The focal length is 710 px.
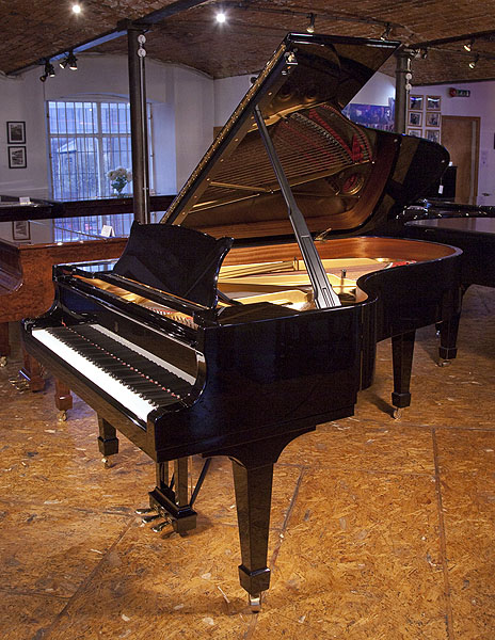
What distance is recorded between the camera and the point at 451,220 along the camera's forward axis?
576 cm

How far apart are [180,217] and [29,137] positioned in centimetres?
948

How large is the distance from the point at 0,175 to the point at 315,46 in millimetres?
9982

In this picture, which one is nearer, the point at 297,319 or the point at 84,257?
the point at 297,319

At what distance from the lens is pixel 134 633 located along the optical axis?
7.07 feet

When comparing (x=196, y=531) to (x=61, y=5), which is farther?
(x=61, y=5)

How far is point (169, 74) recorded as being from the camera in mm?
12578

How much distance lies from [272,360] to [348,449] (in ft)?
5.07

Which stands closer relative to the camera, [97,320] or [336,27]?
[97,320]

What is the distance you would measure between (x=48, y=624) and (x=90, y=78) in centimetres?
1099

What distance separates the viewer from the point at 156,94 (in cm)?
1255

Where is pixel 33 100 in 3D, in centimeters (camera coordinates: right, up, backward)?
(-350, 359, -1158)

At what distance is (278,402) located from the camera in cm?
214

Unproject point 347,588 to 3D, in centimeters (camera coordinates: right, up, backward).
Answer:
(34, -90, -238)

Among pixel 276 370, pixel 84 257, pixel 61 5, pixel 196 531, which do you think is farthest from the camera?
pixel 61 5

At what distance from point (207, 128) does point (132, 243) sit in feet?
35.7

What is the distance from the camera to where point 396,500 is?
2.98 metres

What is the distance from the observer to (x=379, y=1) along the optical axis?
7523mm

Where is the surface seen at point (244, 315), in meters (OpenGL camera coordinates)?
(-0.01, 0.01, -2.18)

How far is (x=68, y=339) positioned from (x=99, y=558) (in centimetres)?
83

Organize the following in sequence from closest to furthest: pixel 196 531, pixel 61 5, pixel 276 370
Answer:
pixel 276 370, pixel 196 531, pixel 61 5

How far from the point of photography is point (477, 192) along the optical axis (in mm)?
13352

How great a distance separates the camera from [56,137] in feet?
40.4
